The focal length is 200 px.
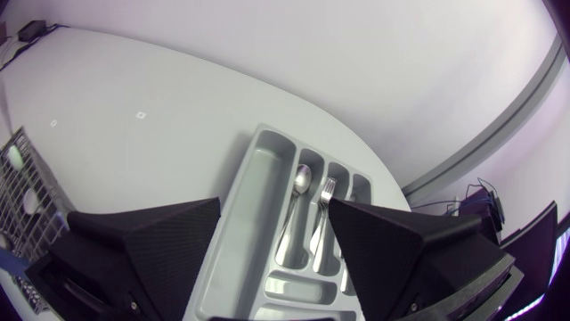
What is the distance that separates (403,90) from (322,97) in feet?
0.881

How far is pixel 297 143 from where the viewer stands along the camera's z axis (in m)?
0.389

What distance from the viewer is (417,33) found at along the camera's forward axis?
37.8 centimetres

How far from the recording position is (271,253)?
0.855 feet

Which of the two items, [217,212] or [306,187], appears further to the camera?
[306,187]

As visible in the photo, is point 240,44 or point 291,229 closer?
point 291,229

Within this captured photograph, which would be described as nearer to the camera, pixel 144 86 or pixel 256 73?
pixel 144 86

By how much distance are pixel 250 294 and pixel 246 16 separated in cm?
58.4

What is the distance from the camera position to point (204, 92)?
0.447m

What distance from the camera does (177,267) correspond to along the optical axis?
61 mm

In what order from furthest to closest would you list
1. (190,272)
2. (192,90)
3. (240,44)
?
(240,44) → (192,90) → (190,272)

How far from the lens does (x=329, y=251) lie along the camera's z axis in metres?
0.328

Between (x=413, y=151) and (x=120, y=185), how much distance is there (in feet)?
3.153

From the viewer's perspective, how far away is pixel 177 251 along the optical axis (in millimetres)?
62

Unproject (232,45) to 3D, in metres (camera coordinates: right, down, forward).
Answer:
(-0.125, -0.291, 0.503)

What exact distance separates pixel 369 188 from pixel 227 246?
317mm

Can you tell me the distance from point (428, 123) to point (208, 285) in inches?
32.09

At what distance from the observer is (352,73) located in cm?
52.3

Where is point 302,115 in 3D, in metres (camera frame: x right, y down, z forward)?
(0.069, -0.094, 0.541)

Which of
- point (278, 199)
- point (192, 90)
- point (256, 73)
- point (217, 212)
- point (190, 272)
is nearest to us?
point (190, 272)

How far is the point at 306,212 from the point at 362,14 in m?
0.477

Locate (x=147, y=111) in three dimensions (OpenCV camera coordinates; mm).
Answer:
(-270, -82, 355)

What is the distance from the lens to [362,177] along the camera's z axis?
16.58 inches
